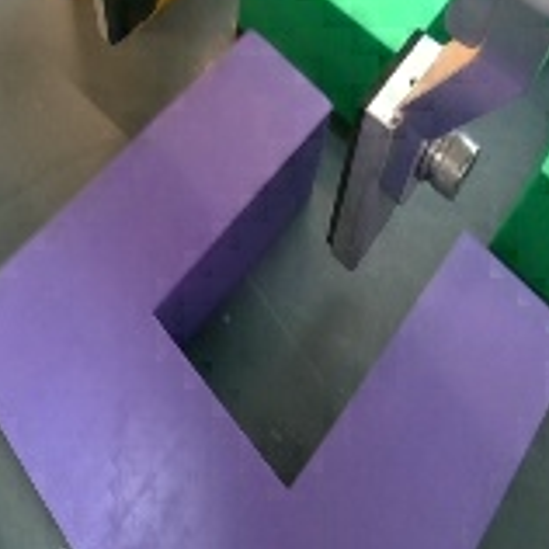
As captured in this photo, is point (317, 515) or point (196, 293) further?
point (196, 293)

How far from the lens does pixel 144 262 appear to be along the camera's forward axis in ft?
0.401

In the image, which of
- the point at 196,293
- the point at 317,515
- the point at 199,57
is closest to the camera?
the point at 317,515

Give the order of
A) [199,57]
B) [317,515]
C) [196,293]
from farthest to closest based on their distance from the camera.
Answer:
[199,57] > [196,293] > [317,515]

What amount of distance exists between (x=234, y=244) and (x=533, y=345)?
6.9 centimetres

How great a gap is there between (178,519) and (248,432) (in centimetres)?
4.0

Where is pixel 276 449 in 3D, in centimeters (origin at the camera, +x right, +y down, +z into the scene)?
(0.0, 3.3, 14.1)

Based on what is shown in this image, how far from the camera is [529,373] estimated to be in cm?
12.5

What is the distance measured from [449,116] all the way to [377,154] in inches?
0.70

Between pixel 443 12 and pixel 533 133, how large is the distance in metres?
0.049

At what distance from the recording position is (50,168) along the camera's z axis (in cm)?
16.2

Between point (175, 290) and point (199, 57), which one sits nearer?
point (175, 290)

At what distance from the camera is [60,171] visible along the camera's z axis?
0.162 meters

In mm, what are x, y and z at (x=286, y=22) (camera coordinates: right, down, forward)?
(4, -62, 176)

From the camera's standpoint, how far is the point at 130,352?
4.49 inches

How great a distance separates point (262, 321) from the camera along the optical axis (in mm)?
154

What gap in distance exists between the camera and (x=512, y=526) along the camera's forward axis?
5.64 inches

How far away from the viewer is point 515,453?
0.389 ft

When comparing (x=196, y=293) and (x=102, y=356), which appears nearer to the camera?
(x=102, y=356)

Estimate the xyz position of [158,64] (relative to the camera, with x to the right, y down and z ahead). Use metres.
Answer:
(-0.041, -0.055, 0.183)

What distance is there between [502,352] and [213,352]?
0.069 metres

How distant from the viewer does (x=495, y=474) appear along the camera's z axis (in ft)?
0.382

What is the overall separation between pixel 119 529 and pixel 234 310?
0.062 meters
